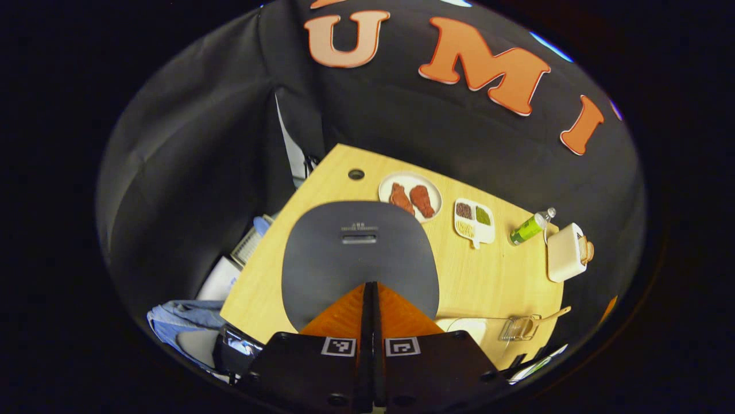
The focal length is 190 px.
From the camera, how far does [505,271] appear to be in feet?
1.400

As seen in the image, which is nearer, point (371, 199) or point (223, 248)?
point (371, 199)

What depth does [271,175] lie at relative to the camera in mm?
1019

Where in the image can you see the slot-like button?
(359, 238)

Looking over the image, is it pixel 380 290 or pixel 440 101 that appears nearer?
pixel 380 290

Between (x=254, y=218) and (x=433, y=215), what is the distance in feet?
3.516

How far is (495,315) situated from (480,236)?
0.287m

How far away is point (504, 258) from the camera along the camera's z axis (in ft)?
1.492

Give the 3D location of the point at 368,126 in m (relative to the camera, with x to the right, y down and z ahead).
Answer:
(0.002, -0.360, 0.636)

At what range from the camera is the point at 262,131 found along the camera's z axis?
722 mm

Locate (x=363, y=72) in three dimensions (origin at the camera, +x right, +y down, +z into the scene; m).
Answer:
(-0.013, -0.512, 0.441)

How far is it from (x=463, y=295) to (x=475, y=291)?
4.0 centimetres

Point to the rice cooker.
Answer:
(359, 261)

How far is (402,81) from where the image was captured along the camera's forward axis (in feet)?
1.381

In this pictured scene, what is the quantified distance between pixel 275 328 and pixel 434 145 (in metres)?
0.759

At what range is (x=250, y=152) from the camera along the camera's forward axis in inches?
28.44

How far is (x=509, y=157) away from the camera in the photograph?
434 mm

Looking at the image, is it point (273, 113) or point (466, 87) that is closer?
point (466, 87)

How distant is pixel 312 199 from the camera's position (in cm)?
56.3
